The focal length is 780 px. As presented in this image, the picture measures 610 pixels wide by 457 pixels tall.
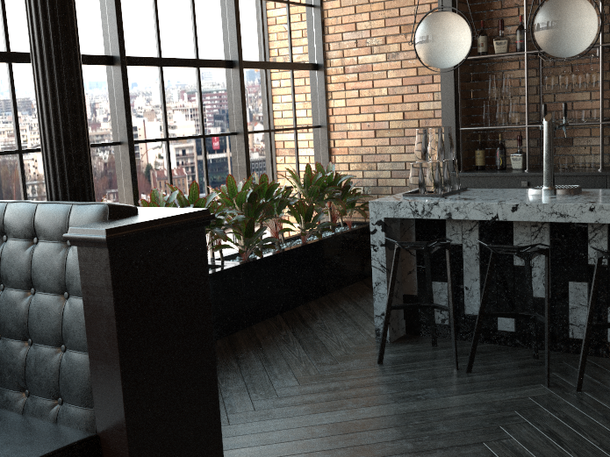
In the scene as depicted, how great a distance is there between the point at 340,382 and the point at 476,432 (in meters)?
0.94

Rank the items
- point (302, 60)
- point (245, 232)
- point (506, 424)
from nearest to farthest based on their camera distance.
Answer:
1. point (506, 424)
2. point (245, 232)
3. point (302, 60)

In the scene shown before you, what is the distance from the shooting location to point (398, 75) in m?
6.68

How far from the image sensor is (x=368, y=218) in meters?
7.07

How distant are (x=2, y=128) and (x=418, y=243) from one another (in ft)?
8.02

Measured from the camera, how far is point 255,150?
6396 mm

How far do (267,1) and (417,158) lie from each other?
2.34 m

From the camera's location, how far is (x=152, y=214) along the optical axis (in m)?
2.55

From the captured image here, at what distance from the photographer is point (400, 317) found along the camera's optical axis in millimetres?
4989

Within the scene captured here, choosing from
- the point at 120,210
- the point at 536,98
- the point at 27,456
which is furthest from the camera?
the point at 536,98

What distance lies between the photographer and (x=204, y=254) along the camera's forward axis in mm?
2633

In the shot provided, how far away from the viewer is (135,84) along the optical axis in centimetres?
528

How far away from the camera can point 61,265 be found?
2565mm

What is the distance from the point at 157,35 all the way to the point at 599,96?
346 centimetres

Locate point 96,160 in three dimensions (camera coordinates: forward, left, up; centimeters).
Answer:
(502, 134, 44)

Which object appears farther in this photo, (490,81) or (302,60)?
(302,60)

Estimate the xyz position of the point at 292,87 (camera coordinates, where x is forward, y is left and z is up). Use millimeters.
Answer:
(6791, 107, 1230)

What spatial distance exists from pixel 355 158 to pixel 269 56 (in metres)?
1.23

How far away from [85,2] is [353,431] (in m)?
3.15

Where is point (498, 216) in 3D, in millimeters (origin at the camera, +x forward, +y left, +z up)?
(4351, -1084, 69)

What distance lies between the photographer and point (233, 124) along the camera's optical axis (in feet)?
20.2

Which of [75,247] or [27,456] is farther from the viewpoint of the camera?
[75,247]

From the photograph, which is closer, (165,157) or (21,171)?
(21,171)
